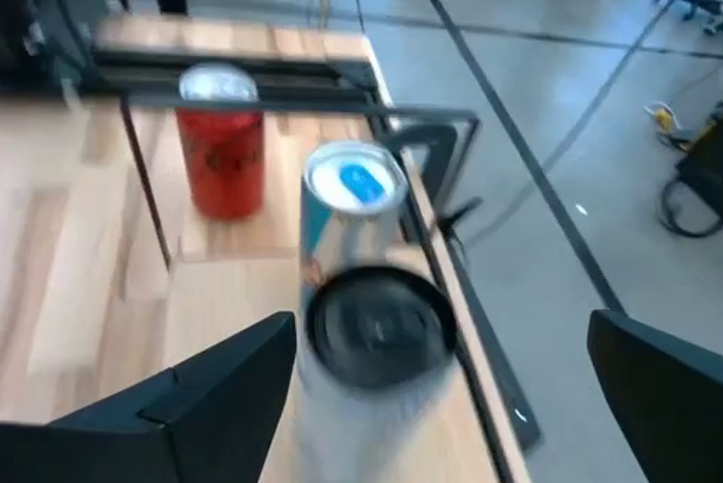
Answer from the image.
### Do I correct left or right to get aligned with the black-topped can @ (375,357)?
left

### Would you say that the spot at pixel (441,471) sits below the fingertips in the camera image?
yes

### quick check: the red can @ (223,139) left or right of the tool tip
left

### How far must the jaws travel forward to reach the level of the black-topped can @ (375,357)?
3.3 cm

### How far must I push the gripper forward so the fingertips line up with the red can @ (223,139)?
24.9 cm

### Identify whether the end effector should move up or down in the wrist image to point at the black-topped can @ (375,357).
down

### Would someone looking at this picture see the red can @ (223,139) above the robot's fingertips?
yes

